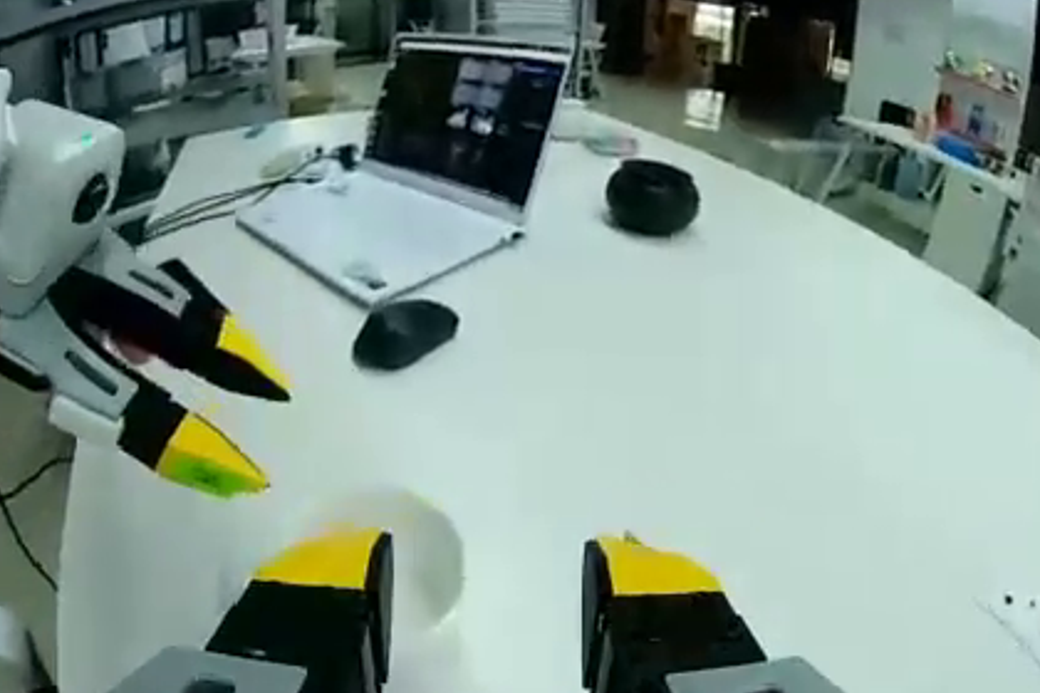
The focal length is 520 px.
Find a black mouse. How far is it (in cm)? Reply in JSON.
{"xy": [399, 332], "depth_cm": 43.6}
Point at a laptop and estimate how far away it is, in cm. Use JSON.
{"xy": [437, 191], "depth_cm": 72.8}
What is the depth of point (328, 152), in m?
1.01
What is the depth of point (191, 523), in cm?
28.3
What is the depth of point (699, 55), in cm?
506.7
